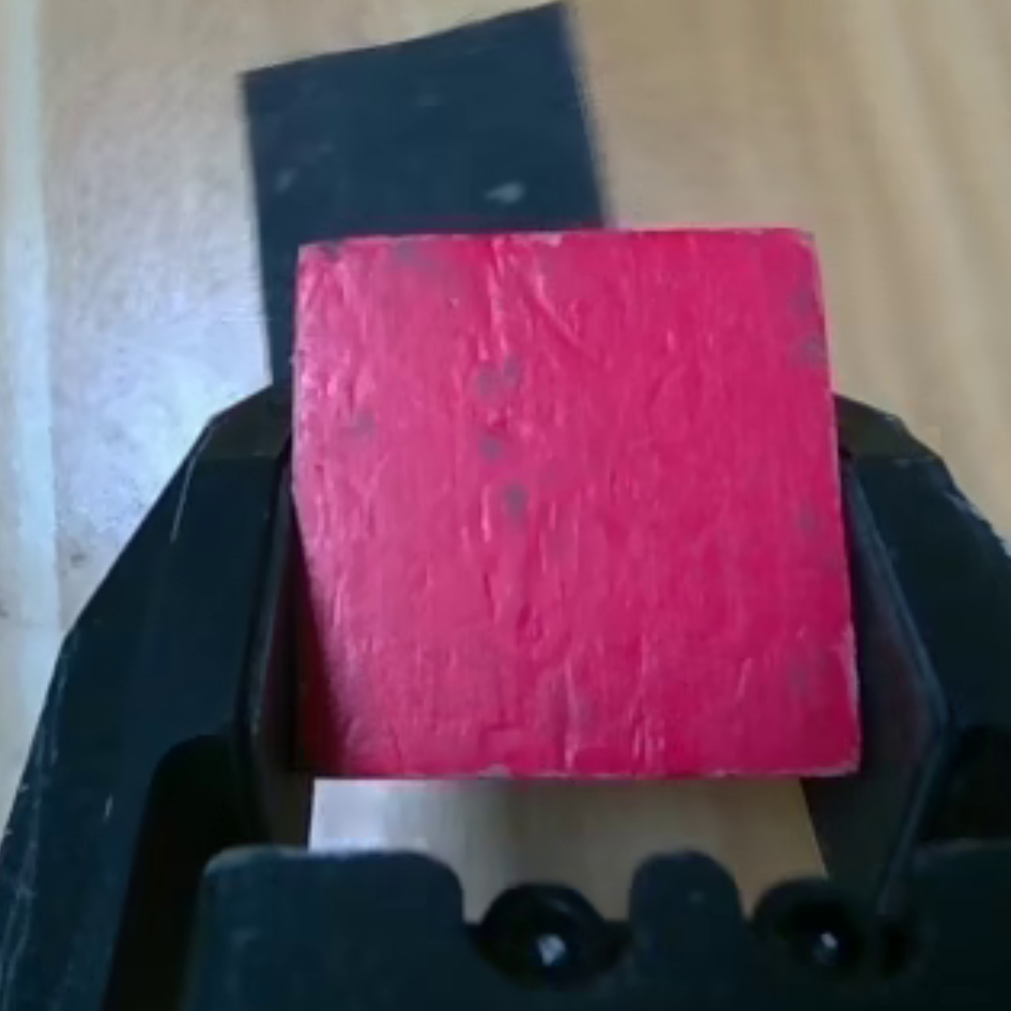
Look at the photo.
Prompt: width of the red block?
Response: 1.7 inches.

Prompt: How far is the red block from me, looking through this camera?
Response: 3.9 inches.

